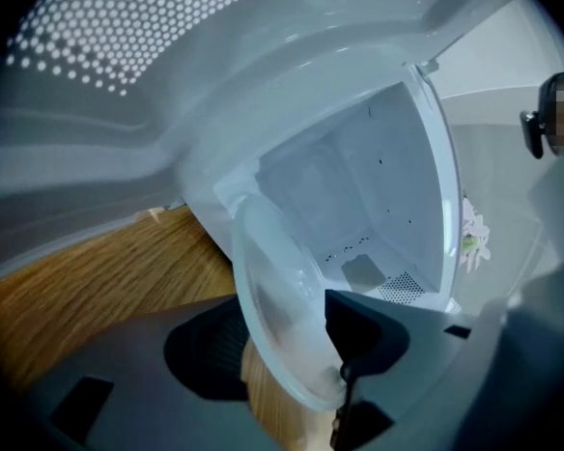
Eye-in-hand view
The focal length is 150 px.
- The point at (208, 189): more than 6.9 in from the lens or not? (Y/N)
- N
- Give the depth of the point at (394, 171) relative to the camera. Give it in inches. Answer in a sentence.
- The distance between the lens and the point at (394, 171) is 6.8 in.
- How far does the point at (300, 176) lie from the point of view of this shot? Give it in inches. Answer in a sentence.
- The point at (300, 176) appears at a camera distance of 13.0 in.
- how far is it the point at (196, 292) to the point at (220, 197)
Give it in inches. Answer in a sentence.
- The point at (196, 292) and the point at (220, 197) sit about 3.0 in from each other.
